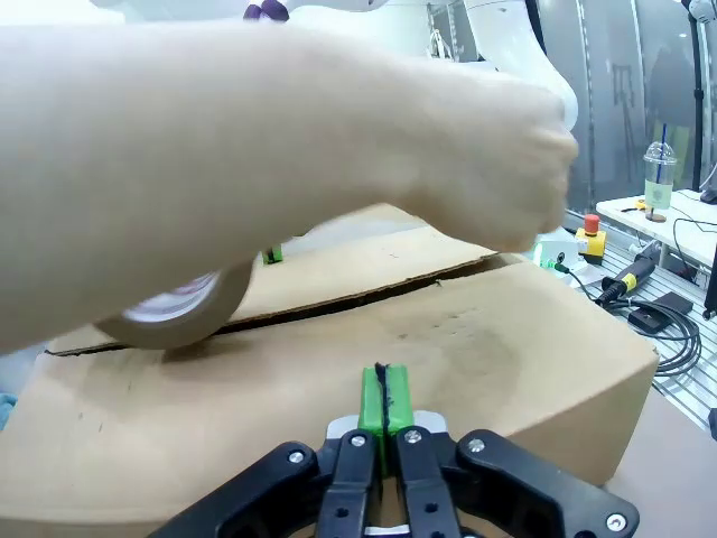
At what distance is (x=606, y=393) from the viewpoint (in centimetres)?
15.3

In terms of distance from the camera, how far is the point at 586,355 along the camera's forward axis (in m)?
0.175

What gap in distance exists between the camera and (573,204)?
352.4 cm

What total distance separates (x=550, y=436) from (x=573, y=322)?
0.075 m

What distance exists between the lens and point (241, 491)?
0.084 meters

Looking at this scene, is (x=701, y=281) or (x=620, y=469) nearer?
(x=620, y=469)

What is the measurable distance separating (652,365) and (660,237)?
0.807m

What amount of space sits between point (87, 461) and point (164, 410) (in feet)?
0.153

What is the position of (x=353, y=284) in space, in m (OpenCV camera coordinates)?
(-0.001, 0.007, 0.268)

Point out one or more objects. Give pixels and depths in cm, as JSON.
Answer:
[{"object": "red button", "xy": [593, 231], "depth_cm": 78.8}]

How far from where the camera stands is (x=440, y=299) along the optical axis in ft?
0.804

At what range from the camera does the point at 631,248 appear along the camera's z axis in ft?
2.648

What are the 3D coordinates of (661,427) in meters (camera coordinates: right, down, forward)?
(0.232, 0.117, 0.227)

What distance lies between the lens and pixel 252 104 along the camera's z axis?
103 mm

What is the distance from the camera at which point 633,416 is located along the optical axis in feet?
0.563

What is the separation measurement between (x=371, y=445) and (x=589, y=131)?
371.3 cm

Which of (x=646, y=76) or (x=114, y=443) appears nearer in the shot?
(x=114, y=443)

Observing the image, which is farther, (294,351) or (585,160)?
(585,160)
